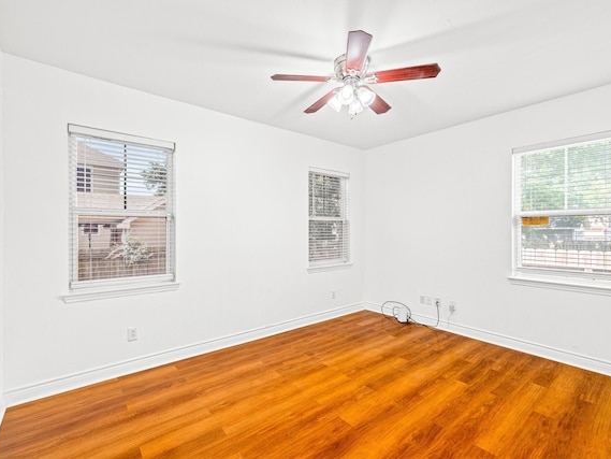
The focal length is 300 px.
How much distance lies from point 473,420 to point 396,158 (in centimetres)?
330

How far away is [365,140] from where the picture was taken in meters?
4.28

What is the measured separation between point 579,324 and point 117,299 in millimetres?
4225

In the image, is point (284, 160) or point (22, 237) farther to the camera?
point (284, 160)

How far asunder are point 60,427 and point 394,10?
3.33m

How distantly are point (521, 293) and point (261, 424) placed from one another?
2.93 metres

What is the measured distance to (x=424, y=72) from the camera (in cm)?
186

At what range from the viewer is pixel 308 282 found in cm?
404

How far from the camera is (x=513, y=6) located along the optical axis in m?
1.74

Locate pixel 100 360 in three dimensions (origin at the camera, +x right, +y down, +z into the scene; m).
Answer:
(-1.74, 1.11, 2.49)

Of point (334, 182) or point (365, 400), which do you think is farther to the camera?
point (334, 182)

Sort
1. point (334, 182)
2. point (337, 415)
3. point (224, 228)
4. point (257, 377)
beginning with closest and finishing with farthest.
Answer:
point (337, 415) → point (257, 377) → point (224, 228) → point (334, 182)

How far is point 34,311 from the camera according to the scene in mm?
2213

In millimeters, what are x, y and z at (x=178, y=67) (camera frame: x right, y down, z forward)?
(-1001, -1278, 2333)

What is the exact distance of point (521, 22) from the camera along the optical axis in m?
1.87

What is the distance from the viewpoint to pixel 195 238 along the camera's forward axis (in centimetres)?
304

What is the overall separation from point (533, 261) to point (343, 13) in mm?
3064

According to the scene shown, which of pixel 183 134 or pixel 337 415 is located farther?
pixel 183 134

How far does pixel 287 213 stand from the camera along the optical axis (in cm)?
383

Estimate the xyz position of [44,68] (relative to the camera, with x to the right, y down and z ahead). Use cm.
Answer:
(-201, -124, 225)

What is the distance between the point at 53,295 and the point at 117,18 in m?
2.03

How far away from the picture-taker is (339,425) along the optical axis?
198cm

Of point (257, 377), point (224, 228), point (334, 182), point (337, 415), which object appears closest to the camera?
point (337, 415)
